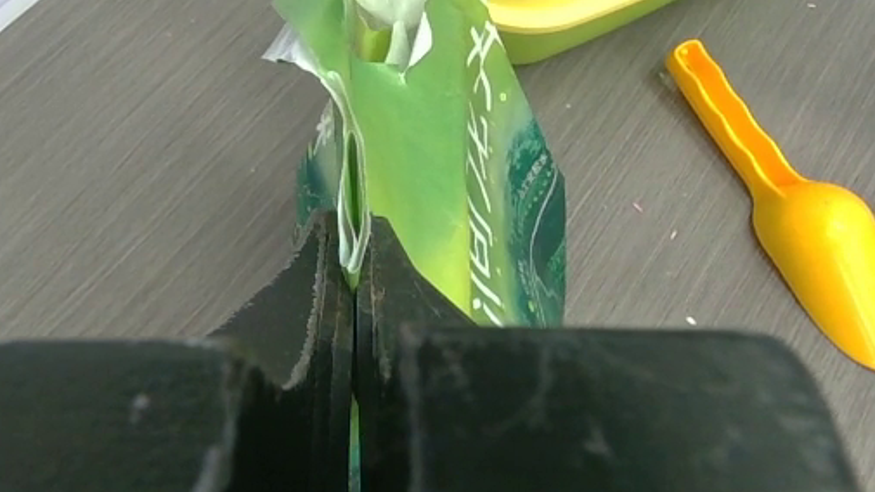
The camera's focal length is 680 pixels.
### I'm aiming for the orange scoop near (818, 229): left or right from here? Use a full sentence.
To reach the orange scoop near (818, 229), the hand has to go right.

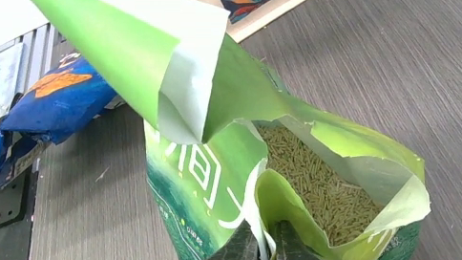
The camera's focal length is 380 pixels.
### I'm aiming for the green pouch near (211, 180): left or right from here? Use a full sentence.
To reach the green pouch near (211, 180), the hand has to go left.

